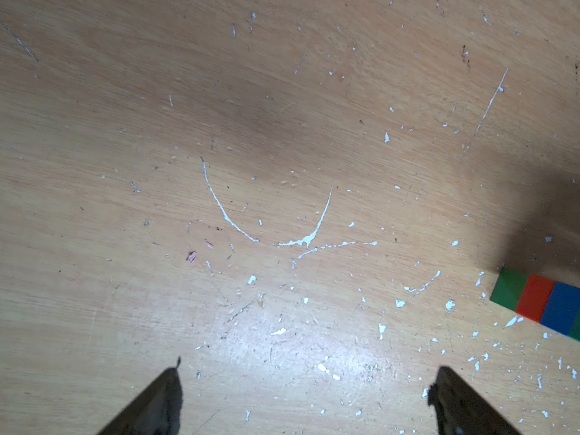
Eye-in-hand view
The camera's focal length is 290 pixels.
Work out how far the dark green brick at (510,284) is from the camera's viewpoint. [cm] Digits only. 25.2
5 cm forward along the gripper axis — would that still leave it short of the blue block? Yes or no? Yes.
Would you need to slide right to line up with the dark green brick at (510,284)? Yes or no? Yes.
In which direction and by how much should the end effector translate sideways to align with the blue block (cm)? right 18.3
